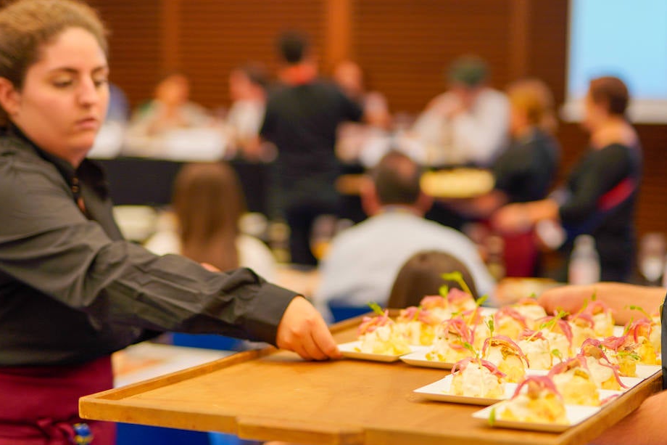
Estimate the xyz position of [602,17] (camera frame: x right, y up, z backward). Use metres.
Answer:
(2.06, 1.57, -7.51)

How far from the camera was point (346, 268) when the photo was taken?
12.3 ft

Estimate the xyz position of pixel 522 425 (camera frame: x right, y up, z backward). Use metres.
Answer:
(0.23, -0.24, -1.18)

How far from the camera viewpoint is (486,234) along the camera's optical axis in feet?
23.9

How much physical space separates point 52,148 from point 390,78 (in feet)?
25.7

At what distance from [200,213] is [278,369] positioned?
203 cm

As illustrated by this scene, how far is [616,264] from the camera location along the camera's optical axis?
5330mm

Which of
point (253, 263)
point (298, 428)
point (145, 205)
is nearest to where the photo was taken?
point (298, 428)

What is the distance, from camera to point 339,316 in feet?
11.8

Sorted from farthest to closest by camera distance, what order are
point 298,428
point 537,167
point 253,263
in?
point 537,167
point 253,263
point 298,428

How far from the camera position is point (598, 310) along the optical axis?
177cm

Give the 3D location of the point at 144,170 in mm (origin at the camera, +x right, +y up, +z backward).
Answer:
(-1471, 407, -7791)

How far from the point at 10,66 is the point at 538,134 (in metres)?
4.91

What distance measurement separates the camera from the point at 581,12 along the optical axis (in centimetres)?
763

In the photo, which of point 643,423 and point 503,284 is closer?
point 643,423

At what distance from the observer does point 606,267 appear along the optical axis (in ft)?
17.5

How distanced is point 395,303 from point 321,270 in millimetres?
1992

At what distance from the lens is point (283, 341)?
1.66m

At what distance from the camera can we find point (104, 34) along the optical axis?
2069 millimetres

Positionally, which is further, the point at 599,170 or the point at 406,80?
the point at 406,80

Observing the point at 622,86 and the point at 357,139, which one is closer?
the point at 622,86

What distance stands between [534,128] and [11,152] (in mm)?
4954

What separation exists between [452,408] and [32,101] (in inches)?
40.9
